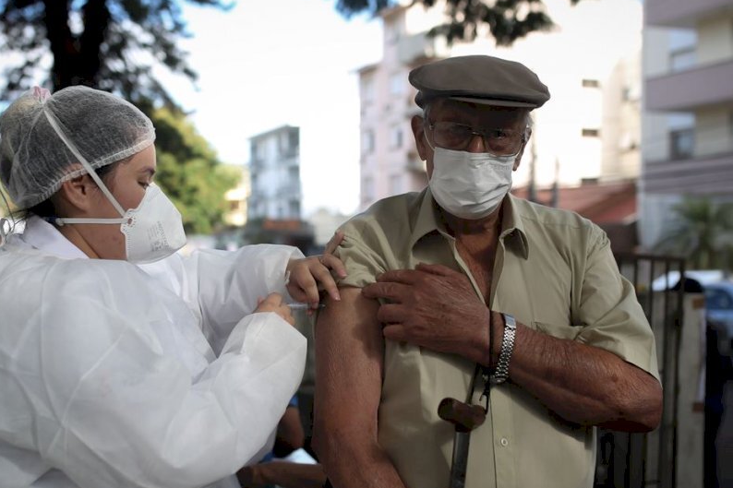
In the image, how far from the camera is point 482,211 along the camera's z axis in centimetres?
203

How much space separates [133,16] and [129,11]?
11cm

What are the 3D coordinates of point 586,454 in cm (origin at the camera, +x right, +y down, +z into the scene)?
(53, 51, 195)

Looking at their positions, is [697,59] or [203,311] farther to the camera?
[697,59]

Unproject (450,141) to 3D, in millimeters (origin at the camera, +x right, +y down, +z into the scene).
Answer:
(210, -256, 2020)

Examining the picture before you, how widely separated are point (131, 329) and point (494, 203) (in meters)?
0.95

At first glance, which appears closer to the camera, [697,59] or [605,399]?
[605,399]

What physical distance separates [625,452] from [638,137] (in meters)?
26.3

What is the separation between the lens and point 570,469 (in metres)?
1.92

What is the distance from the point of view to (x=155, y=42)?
24.5 feet

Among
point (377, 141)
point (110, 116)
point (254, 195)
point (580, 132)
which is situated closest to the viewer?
point (110, 116)

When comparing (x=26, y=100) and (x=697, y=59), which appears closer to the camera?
(x=26, y=100)

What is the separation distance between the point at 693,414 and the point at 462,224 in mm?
2648

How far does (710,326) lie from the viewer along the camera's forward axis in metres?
5.58

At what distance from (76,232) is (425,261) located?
843 millimetres

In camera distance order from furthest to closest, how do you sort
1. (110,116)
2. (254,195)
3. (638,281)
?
1. (254,195)
2. (638,281)
3. (110,116)

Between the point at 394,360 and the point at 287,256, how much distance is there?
0.47 metres

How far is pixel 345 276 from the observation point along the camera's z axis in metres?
1.95

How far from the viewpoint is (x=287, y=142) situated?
8458 mm

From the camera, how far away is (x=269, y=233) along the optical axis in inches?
627

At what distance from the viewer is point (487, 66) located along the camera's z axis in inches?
76.1

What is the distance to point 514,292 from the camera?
6.57 ft

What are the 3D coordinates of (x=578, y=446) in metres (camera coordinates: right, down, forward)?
(0.50, 0.48, 1.93)
